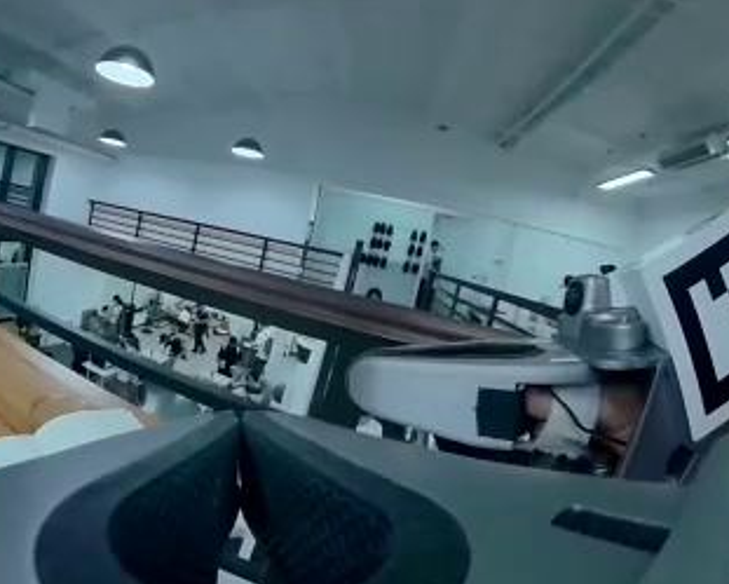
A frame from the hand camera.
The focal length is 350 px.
(1) Depth to point 125,357, please. Answer in m. Leave out the unit.
Solution: 0.57
(2) Between point 366,486 and point 87,214, what's closest to the camera?
Solution: point 366,486
(3) Estimate the camera's range to point 244,179. Answer in m. Leave out the unit.
Solution: 5.47
(4) Compute the depth of point 491,179 in camera coordinates. Answer in m. Leave out the unit.
Solution: 5.84
(5) distance camera point 526,158
Answer in m. Leave out the unit.
Solution: 5.80
(6) For this image, is point 235,38 less than 5 meters away from the camera? Answer yes or no.
Solution: Yes.
(7) Point 526,158 from point 235,38, distance? Answer in m. Leave out the unit.
Solution: 4.86
(8) Estimate how far point 491,179 lies from point 125,357 in the physical scene. Answer in m. Leave out the unit.
Solution: 6.17
